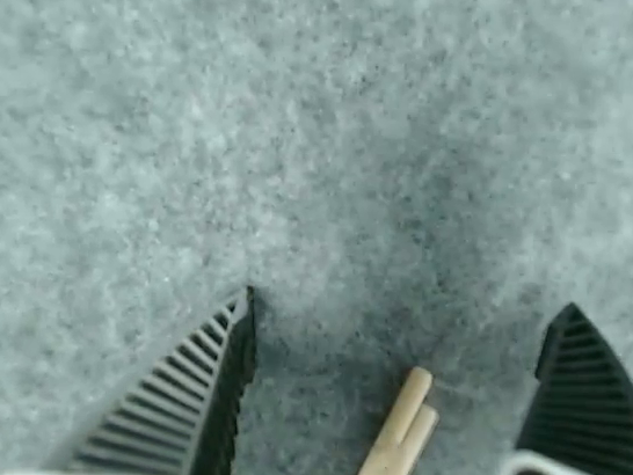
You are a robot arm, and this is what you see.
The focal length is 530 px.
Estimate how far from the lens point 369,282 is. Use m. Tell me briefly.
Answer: Point 369,282 has a depth from the camera of 0.134 m.
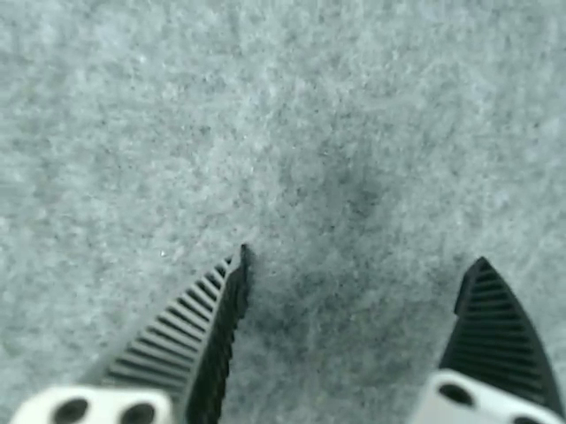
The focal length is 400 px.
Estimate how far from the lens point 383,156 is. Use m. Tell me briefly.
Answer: Point 383,156 has a depth from the camera of 0.129 m.
